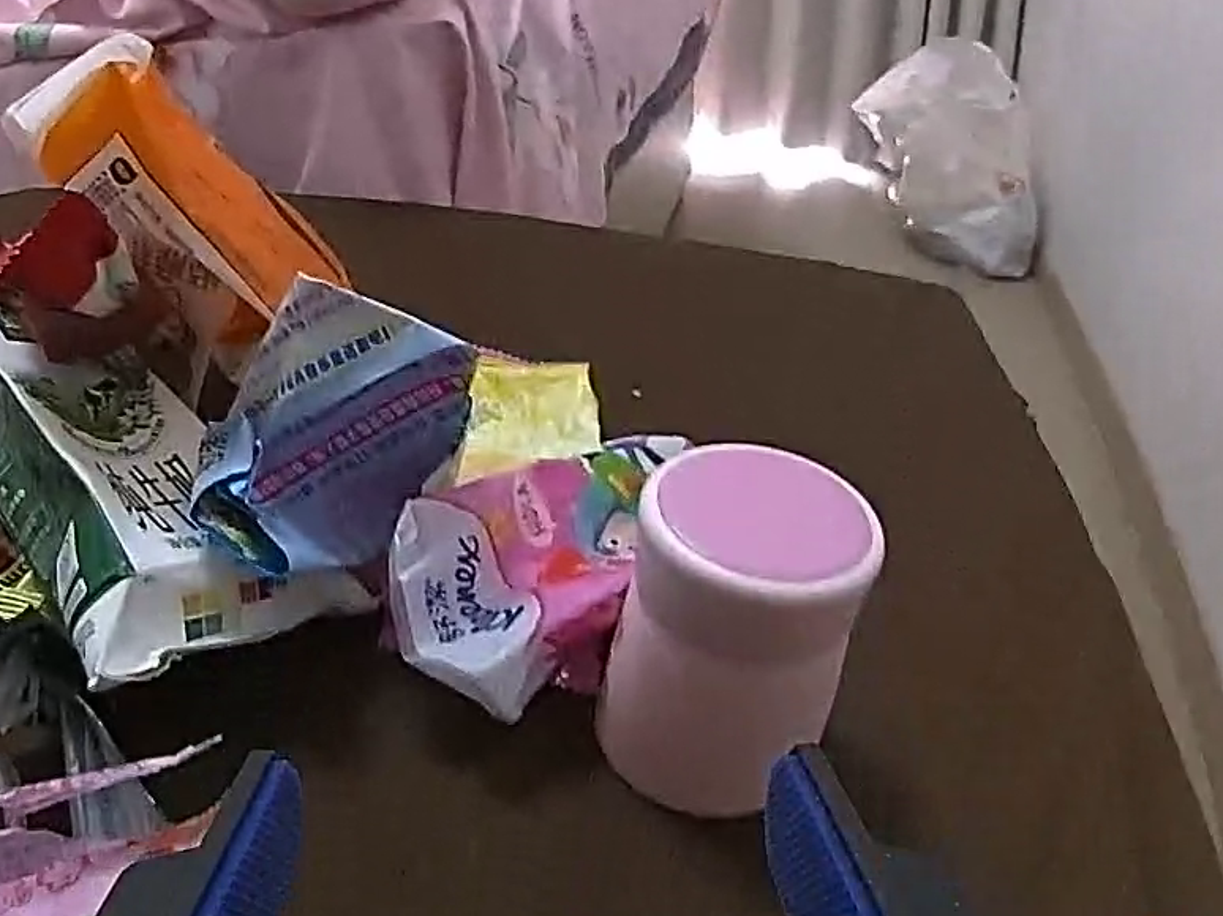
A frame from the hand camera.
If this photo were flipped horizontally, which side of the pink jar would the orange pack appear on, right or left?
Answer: right
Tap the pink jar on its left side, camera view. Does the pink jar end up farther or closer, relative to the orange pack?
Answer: farther
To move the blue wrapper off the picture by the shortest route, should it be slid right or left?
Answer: left
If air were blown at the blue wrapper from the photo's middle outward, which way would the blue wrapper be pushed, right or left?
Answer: left
